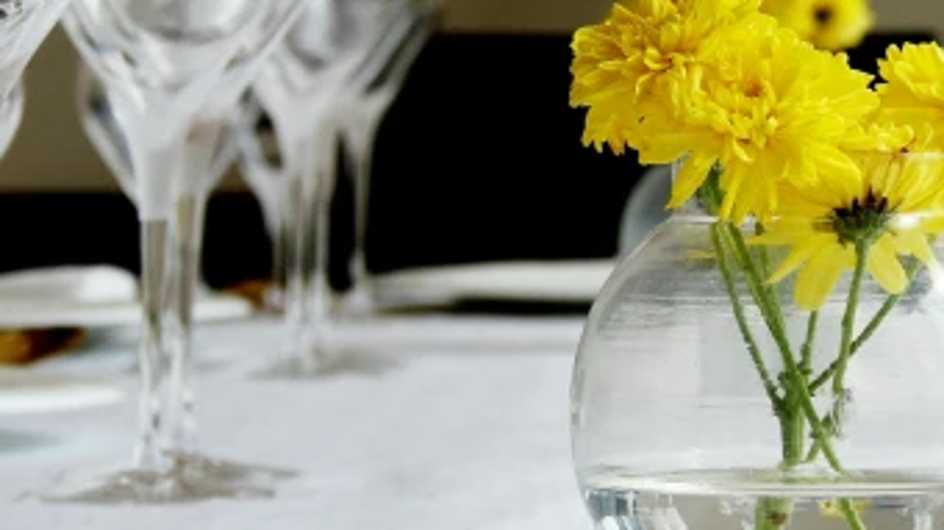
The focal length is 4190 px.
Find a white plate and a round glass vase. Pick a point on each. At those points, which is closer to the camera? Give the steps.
White plate: at (495, 284), depth ≈ 169.0 cm
Round glass vase: at (828, 439), depth ≈ 83.1 cm
Comparison: 83.1 < 169.0
Answer: round glass vase
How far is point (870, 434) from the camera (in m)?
0.83
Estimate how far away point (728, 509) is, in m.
0.83
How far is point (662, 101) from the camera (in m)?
0.85
